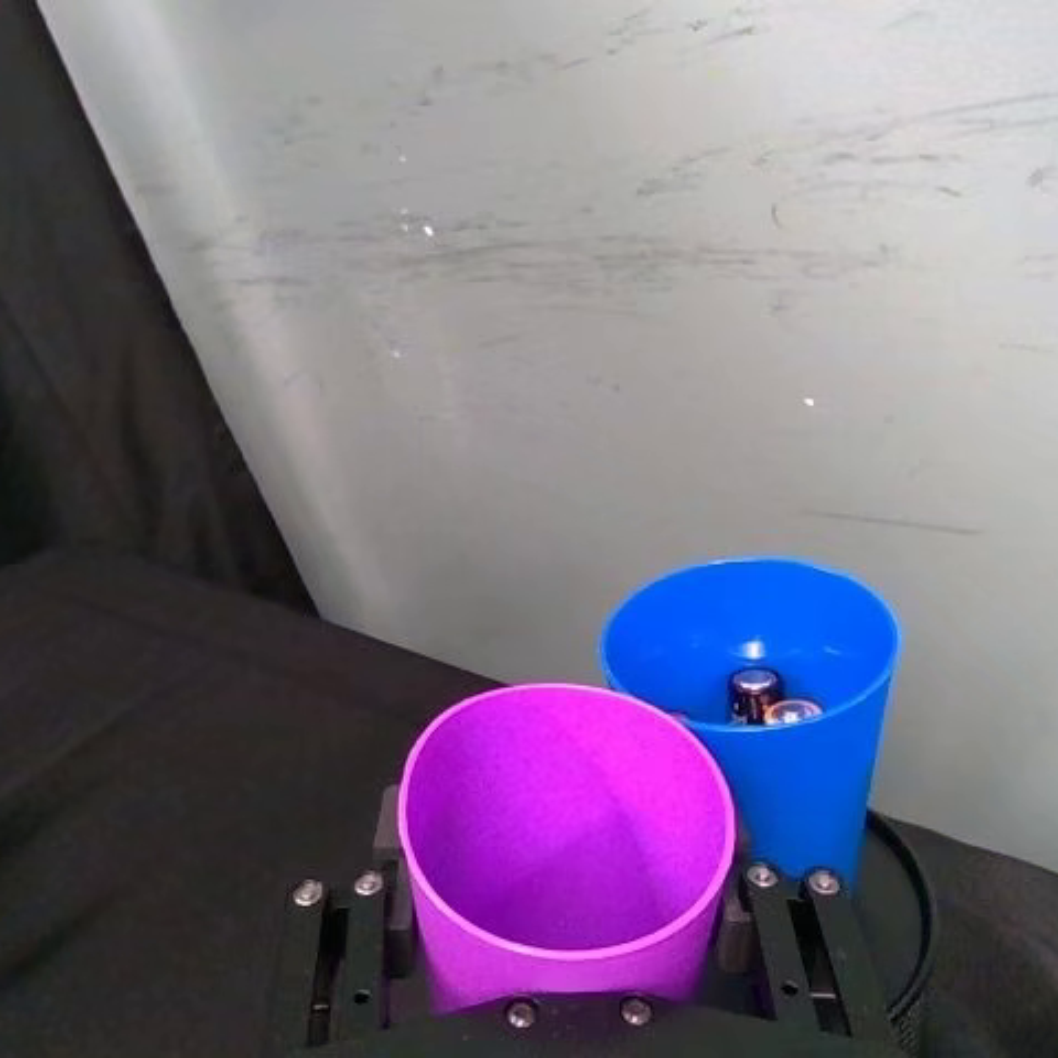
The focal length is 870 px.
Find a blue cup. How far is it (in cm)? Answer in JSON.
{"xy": [796, 618], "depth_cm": 22.1}
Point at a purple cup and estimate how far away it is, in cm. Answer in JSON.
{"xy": [567, 825], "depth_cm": 16.3}
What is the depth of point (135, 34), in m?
0.829
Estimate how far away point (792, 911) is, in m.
0.135
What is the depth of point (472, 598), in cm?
98.7
